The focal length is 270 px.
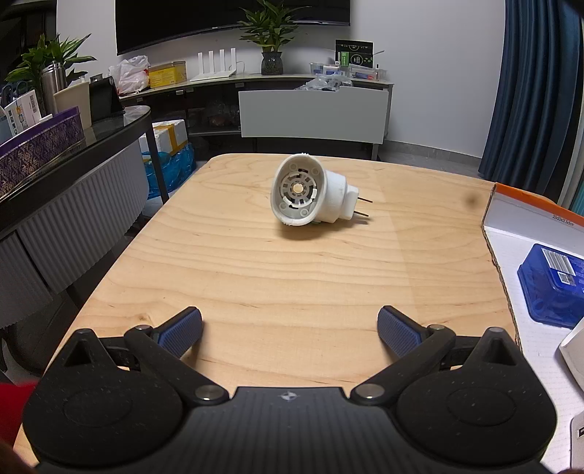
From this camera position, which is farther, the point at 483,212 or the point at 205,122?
the point at 205,122

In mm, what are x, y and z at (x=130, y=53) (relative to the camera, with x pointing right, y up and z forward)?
(-988, 1210, 1124)

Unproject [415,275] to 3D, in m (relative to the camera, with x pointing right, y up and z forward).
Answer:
(0.090, -0.018, 0.183)

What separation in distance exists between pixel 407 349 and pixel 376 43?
4.964 feet

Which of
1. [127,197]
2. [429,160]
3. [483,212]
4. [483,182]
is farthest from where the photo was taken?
[429,160]

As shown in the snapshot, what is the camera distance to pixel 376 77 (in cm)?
100.2

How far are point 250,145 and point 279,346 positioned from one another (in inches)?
56.40

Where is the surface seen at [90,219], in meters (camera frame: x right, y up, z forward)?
(-0.334, 0.051, 0.363)

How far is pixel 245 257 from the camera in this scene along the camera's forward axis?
0.199 meters

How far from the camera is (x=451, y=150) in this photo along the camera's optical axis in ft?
4.488

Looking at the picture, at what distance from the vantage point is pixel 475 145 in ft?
4.248

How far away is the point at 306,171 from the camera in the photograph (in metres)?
0.201

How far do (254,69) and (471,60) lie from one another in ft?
3.941

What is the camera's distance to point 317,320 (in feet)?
0.509

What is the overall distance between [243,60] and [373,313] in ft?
4.861

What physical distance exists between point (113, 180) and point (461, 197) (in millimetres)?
544

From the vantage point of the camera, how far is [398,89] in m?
1.209

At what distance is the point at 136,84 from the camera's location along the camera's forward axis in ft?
3.369

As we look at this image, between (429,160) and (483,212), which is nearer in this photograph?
(483,212)

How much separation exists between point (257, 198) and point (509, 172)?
53.00 inches

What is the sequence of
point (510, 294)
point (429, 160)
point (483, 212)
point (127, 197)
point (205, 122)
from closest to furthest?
1. point (510, 294)
2. point (483, 212)
3. point (127, 197)
4. point (205, 122)
5. point (429, 160)

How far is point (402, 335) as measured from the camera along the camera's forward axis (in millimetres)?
114

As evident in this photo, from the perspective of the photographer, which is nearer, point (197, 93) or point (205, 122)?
point (197, 93)
